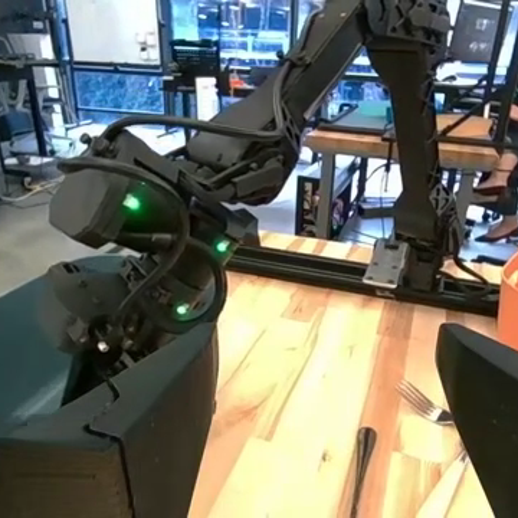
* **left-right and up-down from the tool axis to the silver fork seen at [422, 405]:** Right: 5 inches, then down: 10 inches.
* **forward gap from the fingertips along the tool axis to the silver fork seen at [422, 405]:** 12 inches.
